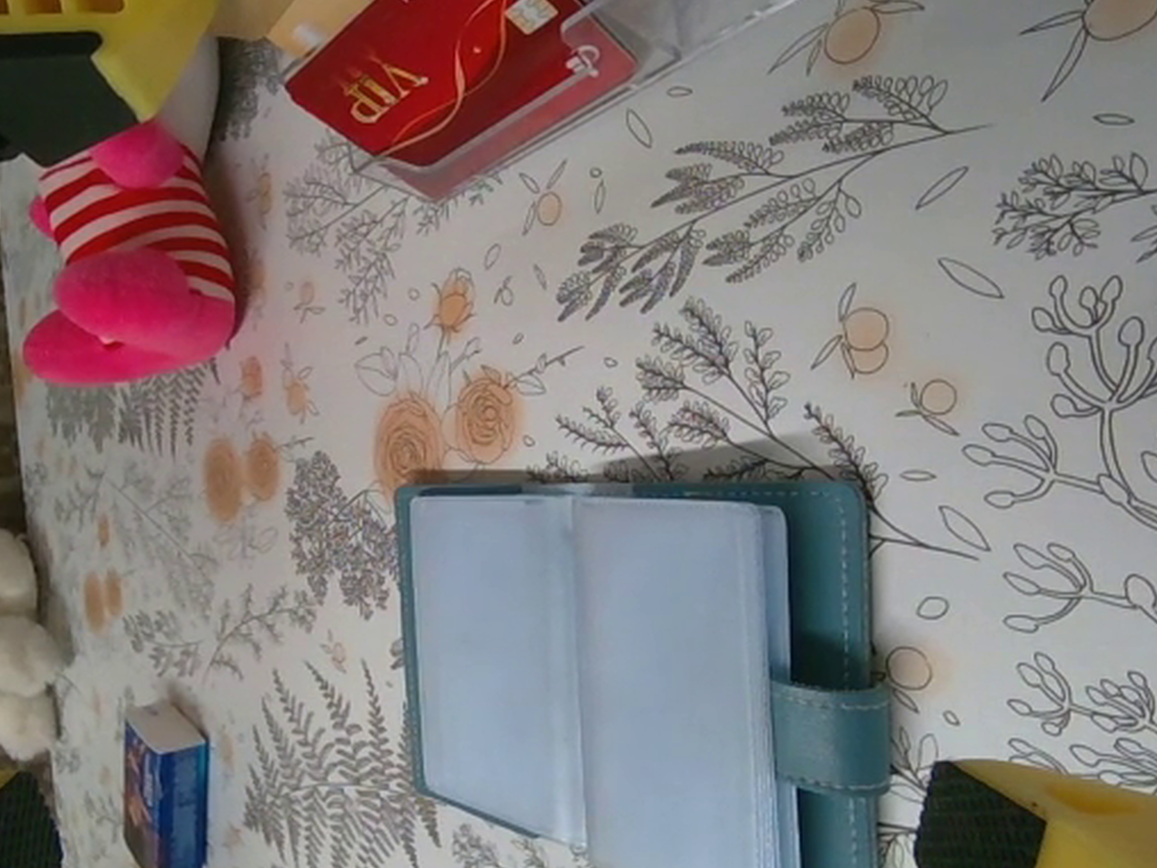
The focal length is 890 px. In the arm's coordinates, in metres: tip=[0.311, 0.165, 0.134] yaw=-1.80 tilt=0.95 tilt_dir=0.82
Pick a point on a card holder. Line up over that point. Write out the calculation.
Card holder: pixel (634, 709)
Going straight down, the gripper lands at: (968, 638)
Offset right in the image ≈ -0.070 m
Offset up in the image ≈ -0.025 m
Image right, in the arm's axes = (cos(yaw), sin(yaw)) = (cos(-1.80), sin(-1.80)) = (-0.227, -0.974)
Image up, in the arm's axes = (-sin(yaw), cos(yaw)) = (0.974, -0.227)
Move = offset right × image right + offset up × image up = -0.070 × (-0.227, -0.974) + (-0.025) × (0.974, -0.227) = (-0.008, 0.074) m
New position = tip + move = (0.311, 0.165) + (-0.008, 0.074) = (0.303, 0.239) m
Length of the move = √((-0.008)² + 0.074²) = 0.074 m
Lined up before the move (within 0.02 m)? 0.074 ≥ 0.02, so no
